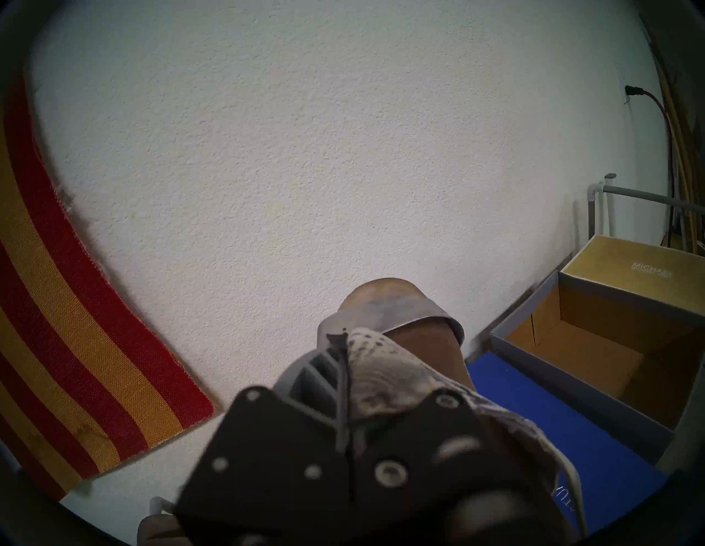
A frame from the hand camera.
range offset the spot at column 376, row 24 behind the sandal at column 388, row 305: 77 mm
nearest to cam (the spot at column 406, row 377|the spot at column 520, row 216): The spot at column 406, row 377
camera depth of the spot at column 273, row 104: 239 mm
larger camera distance the spot at column 382, row 44 or the spot at column 326, row 385: The spot at column 382, row 44
estimated depth of the spot at column 323, row 116: 261 mm
